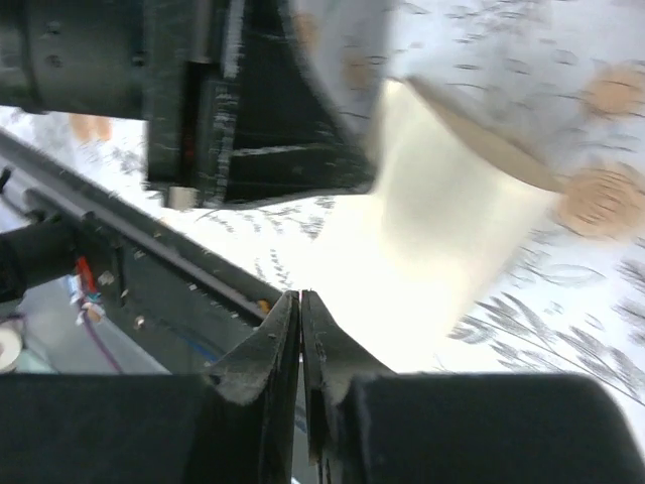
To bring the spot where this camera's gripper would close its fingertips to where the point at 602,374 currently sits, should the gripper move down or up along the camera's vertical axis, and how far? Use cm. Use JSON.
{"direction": "down", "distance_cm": 3.5}

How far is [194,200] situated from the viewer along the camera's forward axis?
153mm

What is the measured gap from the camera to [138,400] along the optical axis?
0.104 ft

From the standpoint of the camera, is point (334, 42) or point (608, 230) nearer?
point (608, 230)

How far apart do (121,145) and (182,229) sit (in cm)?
9.2

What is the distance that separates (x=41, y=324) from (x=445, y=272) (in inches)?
27.21

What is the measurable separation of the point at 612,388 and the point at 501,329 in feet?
0.15

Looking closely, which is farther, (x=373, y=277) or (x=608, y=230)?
(x=373, y=277)

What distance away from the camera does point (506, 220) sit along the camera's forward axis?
15.8 cm

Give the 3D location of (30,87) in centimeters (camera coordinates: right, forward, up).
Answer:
(-8.9, 12.8, 4.7)

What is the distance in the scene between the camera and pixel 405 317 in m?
0.21

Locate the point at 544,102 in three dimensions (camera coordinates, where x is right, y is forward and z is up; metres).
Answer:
(0.082, 0.165, 0.052)

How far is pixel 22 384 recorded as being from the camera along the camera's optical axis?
3.2 cm

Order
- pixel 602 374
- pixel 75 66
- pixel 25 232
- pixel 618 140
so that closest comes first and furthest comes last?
1. pixel 75 66
2. pixel 618 140
3. pixel 602 374
4. pixel 25 232

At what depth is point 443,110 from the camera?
0.19 metres

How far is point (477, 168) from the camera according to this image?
15.8 centimetres

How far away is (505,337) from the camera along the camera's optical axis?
0.667 feet

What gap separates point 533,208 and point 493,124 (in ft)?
0.14

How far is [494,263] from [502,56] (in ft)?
0.26

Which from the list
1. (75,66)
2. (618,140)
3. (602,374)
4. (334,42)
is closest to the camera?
(75,66)

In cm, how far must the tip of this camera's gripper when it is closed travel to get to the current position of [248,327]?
18.5

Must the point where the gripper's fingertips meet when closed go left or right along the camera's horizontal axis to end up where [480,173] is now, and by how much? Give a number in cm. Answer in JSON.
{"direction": "right", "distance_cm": 6.3}

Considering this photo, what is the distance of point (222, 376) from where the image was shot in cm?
7.4

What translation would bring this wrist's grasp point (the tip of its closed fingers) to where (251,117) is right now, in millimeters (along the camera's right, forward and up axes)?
(-18, 9, 65)

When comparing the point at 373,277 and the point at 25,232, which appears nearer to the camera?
the point at 373,277

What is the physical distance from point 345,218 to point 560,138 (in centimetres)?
10.6

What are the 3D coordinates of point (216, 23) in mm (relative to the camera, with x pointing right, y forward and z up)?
(-31, 127, 64)
